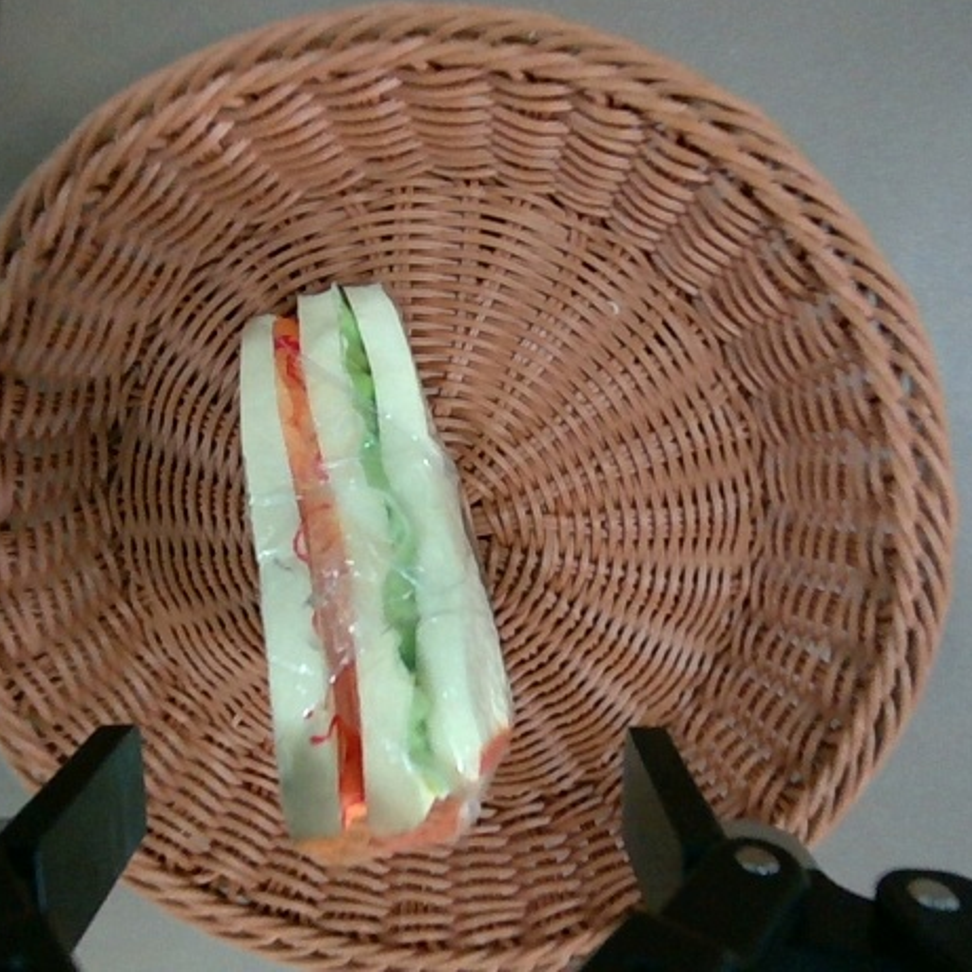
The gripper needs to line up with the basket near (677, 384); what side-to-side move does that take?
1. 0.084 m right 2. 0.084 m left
1
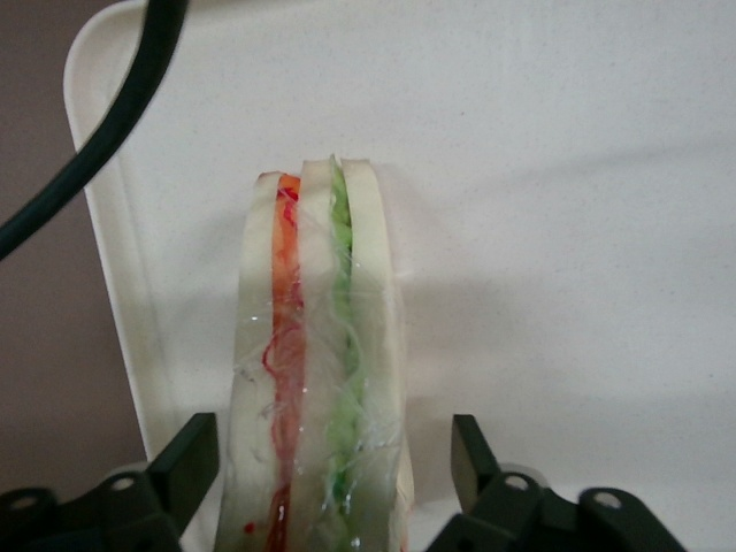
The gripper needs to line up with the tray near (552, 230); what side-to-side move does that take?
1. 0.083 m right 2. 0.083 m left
1
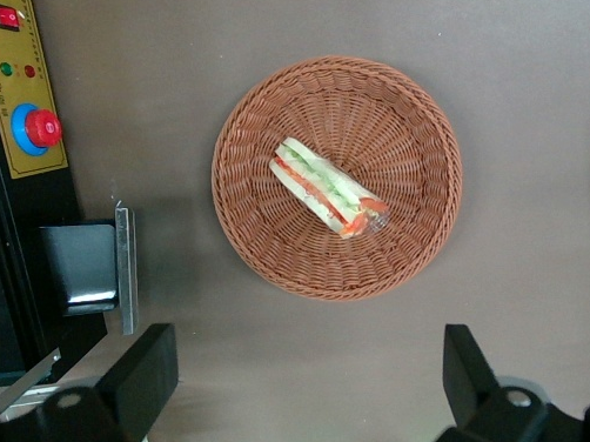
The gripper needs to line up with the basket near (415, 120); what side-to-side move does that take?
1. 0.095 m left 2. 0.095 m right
2
